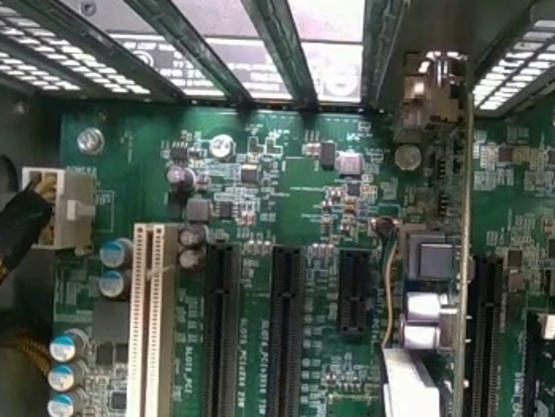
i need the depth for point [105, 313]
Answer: 20.3 cm
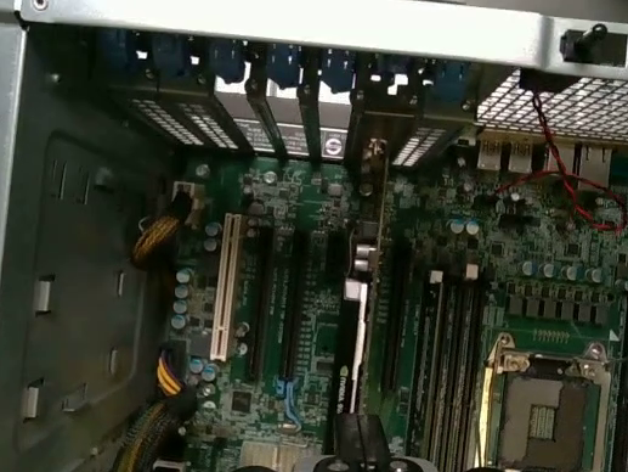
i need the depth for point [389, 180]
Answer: 29.4 cm
